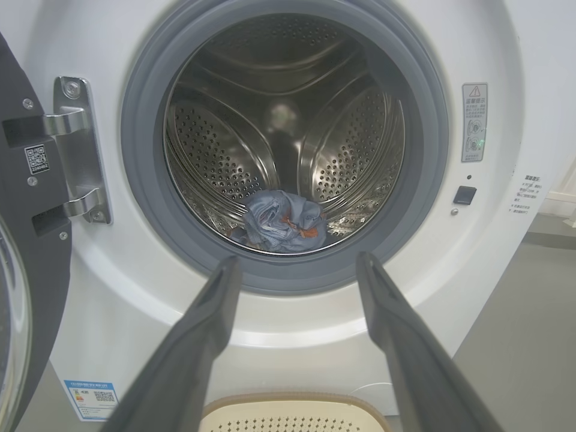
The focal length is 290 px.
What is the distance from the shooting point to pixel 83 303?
1.122ft

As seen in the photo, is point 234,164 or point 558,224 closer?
point 234,164

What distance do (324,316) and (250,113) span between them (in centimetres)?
42.9

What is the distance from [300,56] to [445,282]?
469 mm

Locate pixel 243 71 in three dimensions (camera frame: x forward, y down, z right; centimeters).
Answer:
(57.8, -27.7, -8.4)

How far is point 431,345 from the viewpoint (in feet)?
0.205

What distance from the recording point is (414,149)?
318mm

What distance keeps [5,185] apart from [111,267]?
15.2 centimetres

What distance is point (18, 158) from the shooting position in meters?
0.214

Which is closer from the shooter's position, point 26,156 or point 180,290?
point 26,156

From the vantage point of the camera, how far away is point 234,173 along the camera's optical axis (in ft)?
2.191

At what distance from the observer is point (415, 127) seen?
303 mm

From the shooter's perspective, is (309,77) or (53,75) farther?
(309,77)

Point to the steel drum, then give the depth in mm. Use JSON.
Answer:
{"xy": [284, 132], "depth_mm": 629}

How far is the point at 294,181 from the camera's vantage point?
0.670 meters

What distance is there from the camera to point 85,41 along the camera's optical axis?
0.812 feet

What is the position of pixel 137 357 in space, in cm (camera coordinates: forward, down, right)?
(38.8, 18.8, -19.9)

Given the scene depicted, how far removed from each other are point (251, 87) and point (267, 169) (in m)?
0.167

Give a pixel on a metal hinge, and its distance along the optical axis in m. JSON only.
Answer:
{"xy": [77, 150], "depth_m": 0.275}
